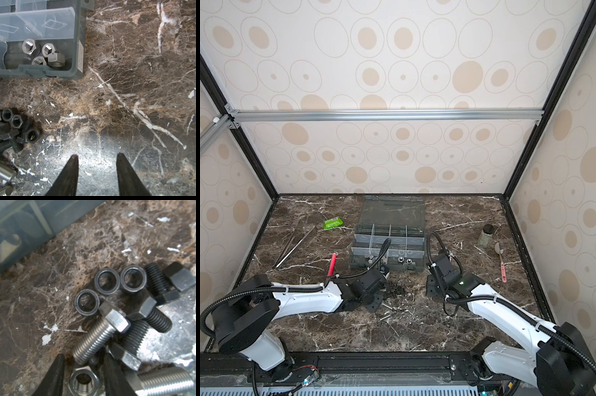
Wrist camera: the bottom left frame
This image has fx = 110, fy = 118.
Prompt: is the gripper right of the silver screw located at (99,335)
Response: No

